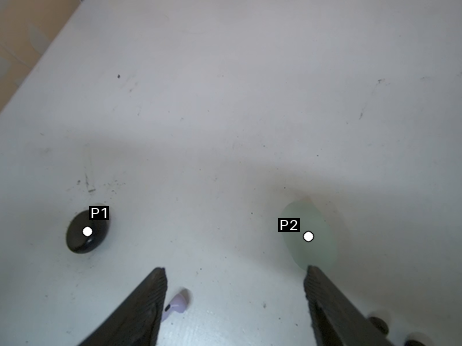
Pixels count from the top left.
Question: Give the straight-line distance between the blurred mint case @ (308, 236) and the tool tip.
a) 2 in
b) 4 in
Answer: b

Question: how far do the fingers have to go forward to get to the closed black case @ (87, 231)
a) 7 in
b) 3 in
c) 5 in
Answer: c

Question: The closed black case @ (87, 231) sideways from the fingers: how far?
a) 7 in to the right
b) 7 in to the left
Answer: b

